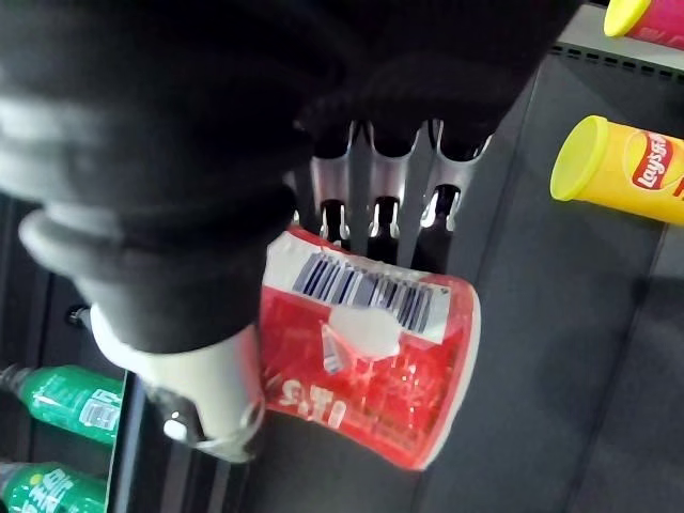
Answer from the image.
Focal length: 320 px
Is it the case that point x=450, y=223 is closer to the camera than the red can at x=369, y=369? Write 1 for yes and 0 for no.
0

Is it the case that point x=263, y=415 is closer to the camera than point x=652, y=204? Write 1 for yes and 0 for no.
1

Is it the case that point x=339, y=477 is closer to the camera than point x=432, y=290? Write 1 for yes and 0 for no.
0

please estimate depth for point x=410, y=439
It's roughly 9.0 cm from the lens.

